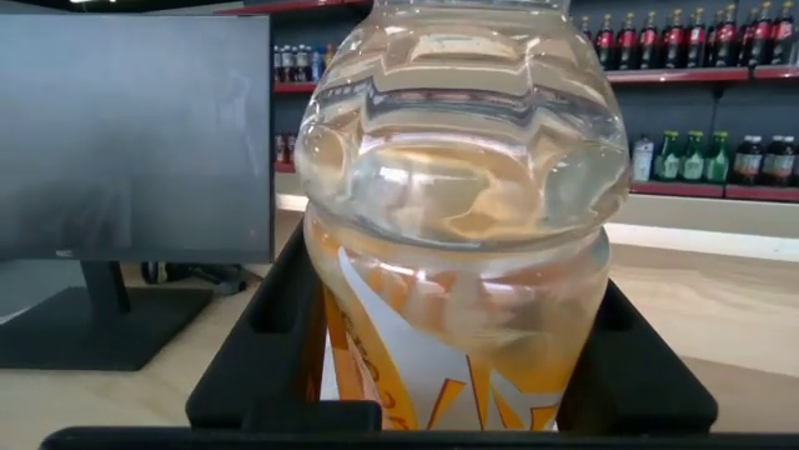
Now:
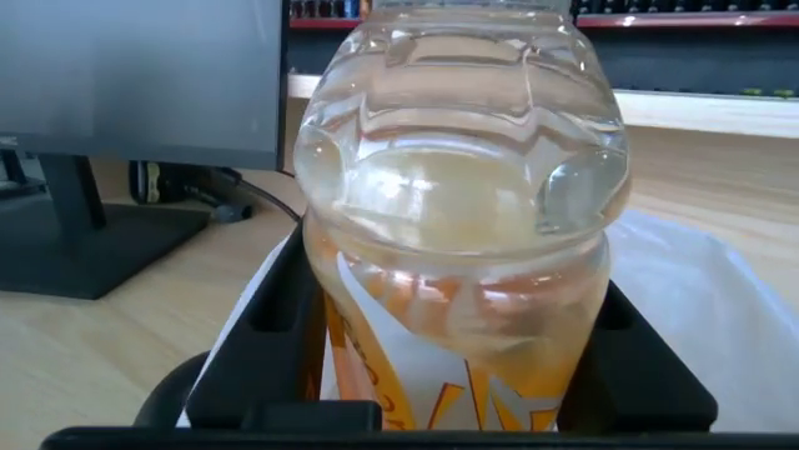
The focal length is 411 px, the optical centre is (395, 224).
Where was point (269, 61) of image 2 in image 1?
[259, 186]
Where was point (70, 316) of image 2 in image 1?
[119, 386]
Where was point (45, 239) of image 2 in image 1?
[84, 324]
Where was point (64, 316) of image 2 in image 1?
[114, 386]
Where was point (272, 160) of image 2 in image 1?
[266, 256]
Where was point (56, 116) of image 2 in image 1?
[100, 232]
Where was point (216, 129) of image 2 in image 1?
[222, 235]
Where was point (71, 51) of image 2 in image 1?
[112, 185]
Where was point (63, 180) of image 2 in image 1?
[98, 276]
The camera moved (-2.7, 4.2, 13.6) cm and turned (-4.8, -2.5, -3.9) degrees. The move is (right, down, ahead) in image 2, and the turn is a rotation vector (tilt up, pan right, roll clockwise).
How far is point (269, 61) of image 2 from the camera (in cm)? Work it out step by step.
Same point in image 1: (259, 186)
Lens distortion: small
With the camera's turn undone = (259, 186) rotated by (4.8, 2.5, 3.9) degrees = (281, 143)
Disparity in y = 143 - 61 = 82 px
Pixels from centre = 143 - 224 = -81 px
Depth = (focal length * move down - pixels from centre * move ahead) / disparity = (411 * 4.2 - (-81) * 13.6) / 82 = (1726.2 - (-1101.6)) / 82 = 2827.8 / 82 = 34.5 cm
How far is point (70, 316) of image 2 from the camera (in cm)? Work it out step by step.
Same point in image 1: (119, 386)
Lens distortion: small
With the camera's turn undone = (119, 386) rotated by (4.8, 2.5, 3.9) degrees = (142, 326)
Disparity in x = 142 - 70 = 72 px
Pixels from centre = 142 - 395 = -253 px
Depth = (focal length * move right - pixels from centre * move ahead) / disparity = (411 * (-2.7) - (-253) * 13.6) / 72 = (-1109.7 - (-3440.8)) / 72 = 2331.1 / 72 = 32.4 cm
